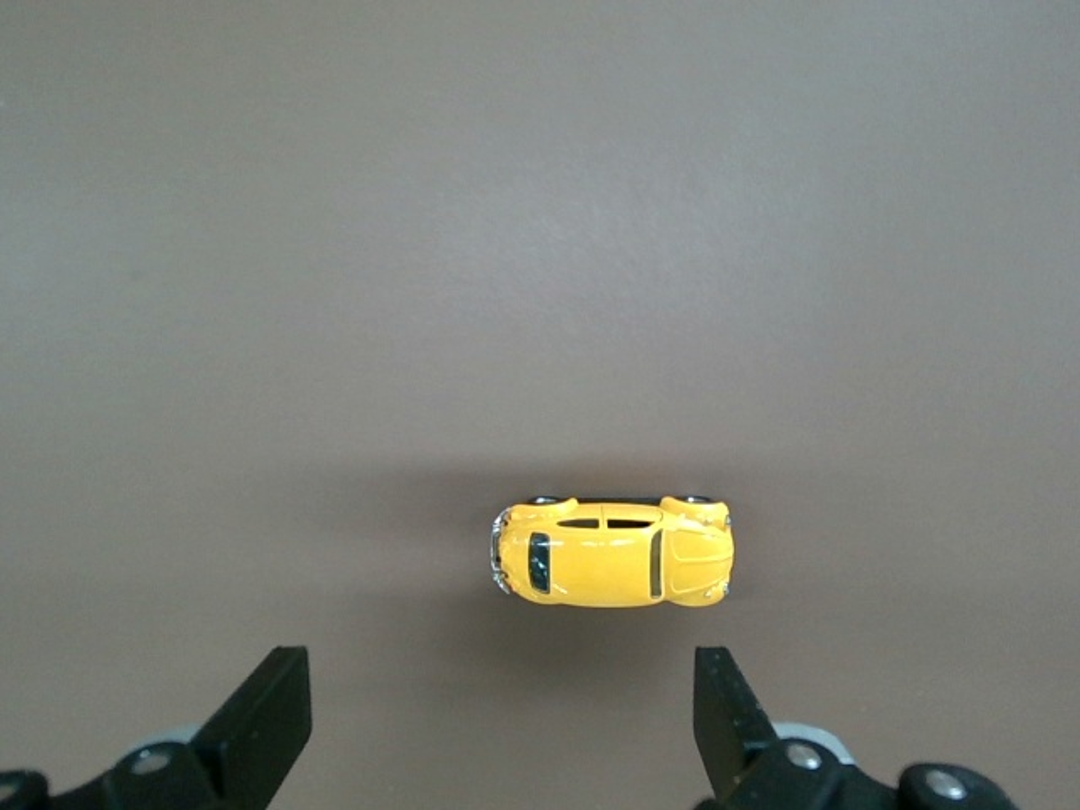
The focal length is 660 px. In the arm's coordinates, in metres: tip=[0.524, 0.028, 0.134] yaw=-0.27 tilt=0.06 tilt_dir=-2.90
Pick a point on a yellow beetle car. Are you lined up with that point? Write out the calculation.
Yellow beetle car: pixel (586, 552)
Where the gripper would land: (538, 519)
Gap right in the image ~ 0.021 m
Gap up in the image ~ -0.012 m
Image right, in the arm's axes = (cos(yaw), sin(yaw)) = (cos(-0.27), sin(-0.27)) = (0.964, -0.267)
Image up, in the arm's axes = (-sin(yaw), cos(yaw)) = (0.267, 0.964)
Move = gap right * image right + gap up * image up = 0.021 * (0.964, -0.267) + (-0.012) * (0.267, 0.964) = (0.017, -0.017) m
New position = tip + move = (0.524, 0.028) + (0.017, -0.017) = (0.541, 0.011) m
Distance to move = sqrt(0.017**2 + (-0.017)**2) = 0.024 m
Lined up (within 0.02 m)? 0.024 >= 0.02, so no
